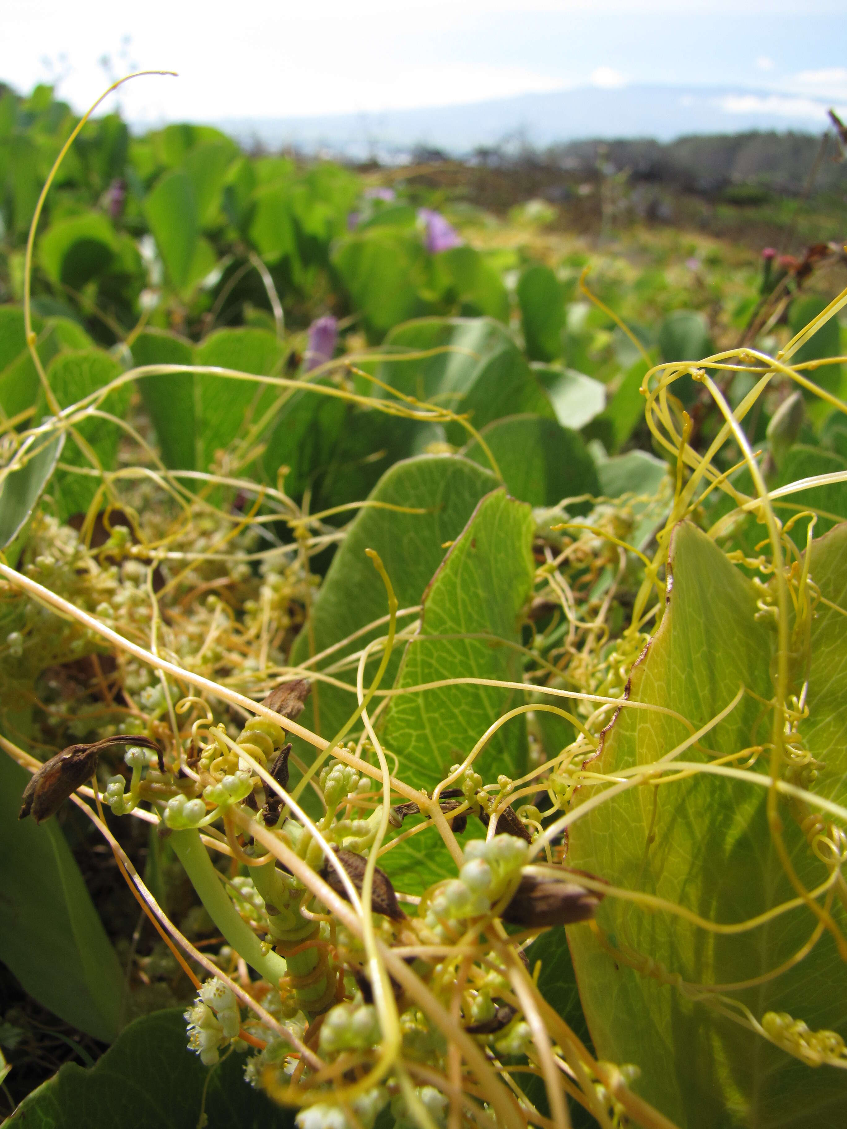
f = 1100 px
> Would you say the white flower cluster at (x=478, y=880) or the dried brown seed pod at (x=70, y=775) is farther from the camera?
My answer is the dried brown seed pod.
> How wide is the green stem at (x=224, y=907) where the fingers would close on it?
About 0.3 centimeters, judging by the image.
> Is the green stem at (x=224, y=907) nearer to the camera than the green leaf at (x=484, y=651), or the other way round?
The green stem, it seems.
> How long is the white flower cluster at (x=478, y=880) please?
I'd say 1.4 centimeters.
